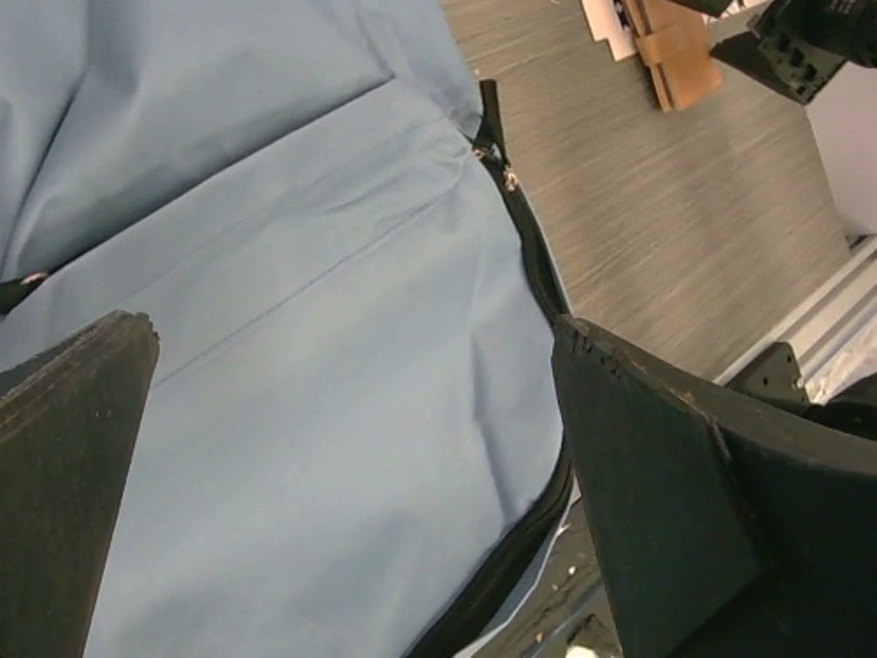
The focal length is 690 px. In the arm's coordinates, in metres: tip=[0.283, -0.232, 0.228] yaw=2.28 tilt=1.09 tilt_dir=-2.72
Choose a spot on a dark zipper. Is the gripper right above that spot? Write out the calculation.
Dark zipper: at (463, 622)
Spot straight below the gripper: (202, 330)
Gap right in the image ≈ 0.123 m
Gap up in the image ≈ -0.127 m
Image right, in the arm's axes = (cos(yaw), sin(yaw)) = (cos(2.28), sin(2.28)) = (-0.651, 0.759)
Image up, in the arm's axes = (-sin(yaw), cos(yaw)) = (-0.759, -0.651)
Move = gap right × image right + gap up × image up = 0.123 × (-0.651, 0.759) + (-0.127) × (-0.759, -0.651) = (0.016, 0.176) m
Target = tip + move = (0.283, -0.232) + (0.016, 0.176) = (0.299, -0.056) m
Length of the move = √(0.016² + 0.176²) = 0.177 m
Lined up (within 0.02 m)? 0.177 ≥ 0.02, so no
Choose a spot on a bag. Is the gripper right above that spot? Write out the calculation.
Bag: at (132, 62)
Spot straight below the gripper: (202, 330)
Gap right in the image ≈ -0.035 m
Gap up in the image ≈ 0.082 m
Image right, in the arm's axes = (cos(yaw), sin(yaw)) = (cos(2.28), sin(2.28)) = (-0.651, 0.759)
Image up, in the arm's axes = (-sin(yaw), cos(yaw)) = (-0.759, -0.651)
Move = gap right × image right + gap up × image up = -0.035 × (-0.651, 0.759) + 0.082 × (-0.759, -0.651) = (-0.039, -0.080) m
Target = tip + move = (0.283, -0.232) + (-0.039, -0.080) = (0.244, -0.312) m
Length of the move = √((-0.039)² + (-0.080)²) = 0.089 m
Lined up (within 0.02 m)? 0.089 ≥ 0.02, so no
